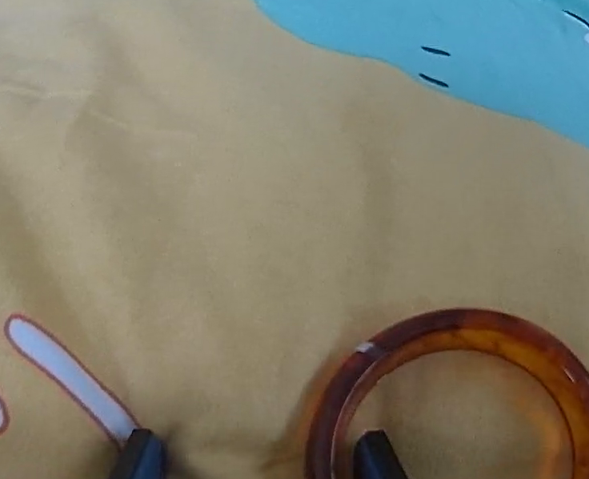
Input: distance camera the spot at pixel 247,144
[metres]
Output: 0.152
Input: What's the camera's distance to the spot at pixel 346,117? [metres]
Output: 0.168
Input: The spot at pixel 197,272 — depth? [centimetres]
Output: 11.9
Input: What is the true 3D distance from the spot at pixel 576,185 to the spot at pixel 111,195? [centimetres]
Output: 16.1
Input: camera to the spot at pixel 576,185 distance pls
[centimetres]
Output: 16.4
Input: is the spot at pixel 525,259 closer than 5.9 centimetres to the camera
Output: No.
